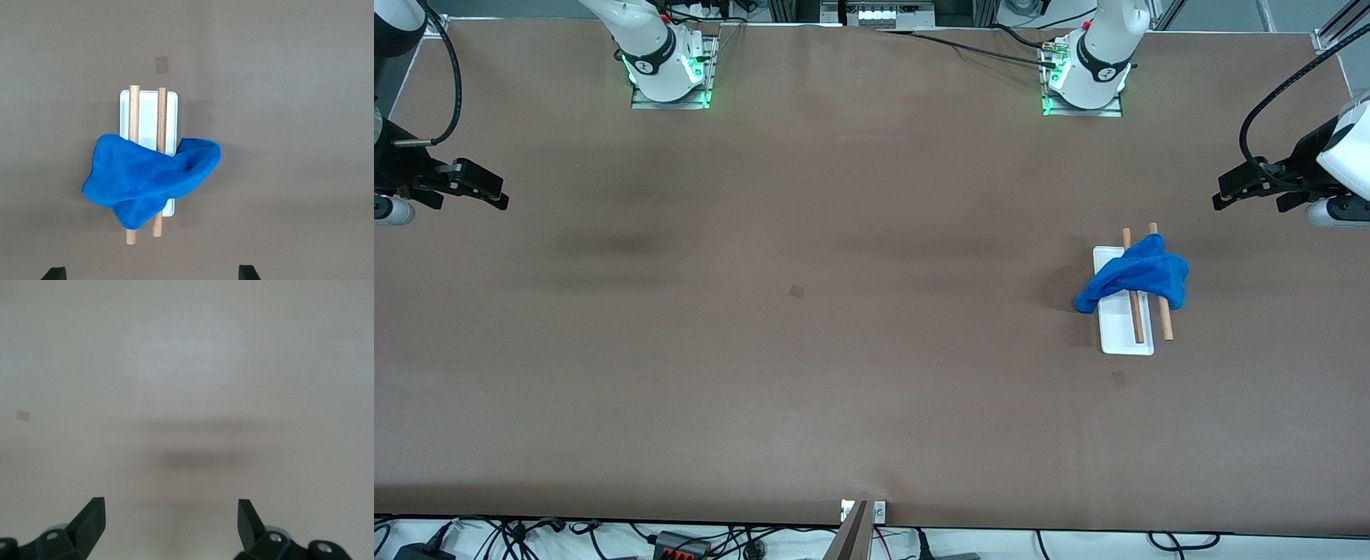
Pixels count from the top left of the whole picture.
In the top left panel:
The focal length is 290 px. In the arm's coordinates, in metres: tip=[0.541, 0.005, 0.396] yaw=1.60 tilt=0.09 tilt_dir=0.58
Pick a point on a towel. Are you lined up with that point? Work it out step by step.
Towel: pixel (147, 178)
Spot straight below the gripper: (156, 176)
Error right in the image ≈ -0.012 m
Error up in the image ≈ -0.001 m
Image right, in the arm's axes = (cos(yaw), sin(yaw)) = (cos(1.60), sin(1.60)) = (-0.029, 1.000)
Image up, in the arm's axes = (-sin(yaw), cos(yaw)) = (-1.000, -0.029)
Move = error right · image right + error up · image up = -0.012 · (-0.029, 1.000) + (-0.001) · (-1.000, -0.029) = (0.001, -0.012) m
Target = tip + move = (0.541, 0.005) + (0.001, -0.012) = (0.542, -0.007) m
Distance to move = √(0.001² + (-0.012)²) = 0.012 m
Lined up (within 0.02 m)? 0.012 < 0.02, so yes
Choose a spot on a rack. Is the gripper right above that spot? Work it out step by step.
Rack: pixel (147, 114)
Spot straight below the gripper: (156, 176)
Error right in the image ≈ -0.010 m
Error up in the image ≈ 0.087 m
Image right, in the arm's axes = (cos(yaw), sin(yaw)) = (cos(1.60), sin(1.60)) = (-0.029, 1.000)
Image up, in the arm's axes = (-sin(yaw), cos(yaw)) = (-1.000, -0.029)
Move = error right · image right + error up · image up = -0.010 · (-0.029, 1.000) + 0.087 · (-1.000, -0.029) = (-0.087, -0.013) m
Target = tip + move = (0.541, 0.005) + (-0.087, -0.013) = (0.454, -0.008) m
Distance to move = √((-0.087)² + (-0.013)²) = 0.088 m
Lined up (within 0.02 m)? 0.088 ≥ 0.02, so no
